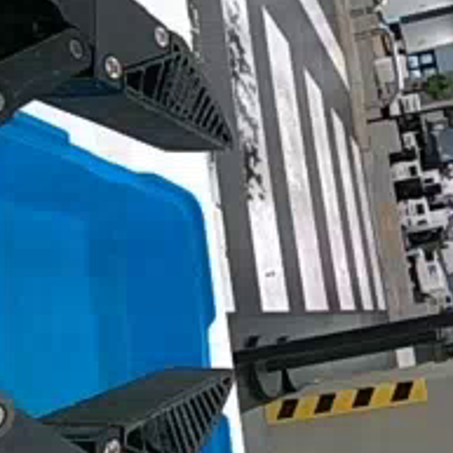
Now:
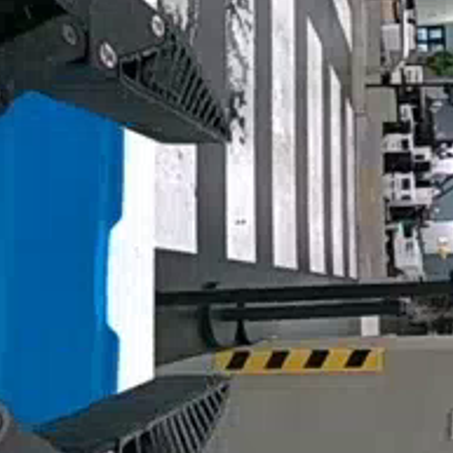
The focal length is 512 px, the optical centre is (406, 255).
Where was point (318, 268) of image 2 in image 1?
[348, 306]
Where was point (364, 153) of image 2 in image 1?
[376, 186]
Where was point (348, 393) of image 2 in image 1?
[397, 426]
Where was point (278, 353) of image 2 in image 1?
[325, 396]
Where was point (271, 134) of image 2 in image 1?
[287, 185]
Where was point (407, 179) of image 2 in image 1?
[420, 204]
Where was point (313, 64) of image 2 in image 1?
[315, 111]
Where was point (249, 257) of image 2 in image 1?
[283, 306]
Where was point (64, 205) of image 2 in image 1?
[171, 315]
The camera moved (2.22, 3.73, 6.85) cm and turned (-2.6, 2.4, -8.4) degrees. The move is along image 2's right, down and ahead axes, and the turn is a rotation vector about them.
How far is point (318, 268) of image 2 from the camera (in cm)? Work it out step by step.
Same point in image 1: (348, 306)
Lens distortion: small
With the camera's turn undone = (348, 306) rotated by (2.6, -2.4, 8.4) degrees = (321, 272)
Shift in y = 272 - 268 = 4 px, too small to triangulate
Depth by eye ≈ 460.8 cm
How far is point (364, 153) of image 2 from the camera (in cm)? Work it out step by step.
Same point in image 1: (376, 186)
Lens distortion: small
With the camera's turn undone = (376, 186) rotated by (2.6, -2.4, 8.4) degrees = (366, 157)
Shift in y = 157 - 153 = 4 px, too small to triangulate
Depth by eye ≈ 748.3 cm
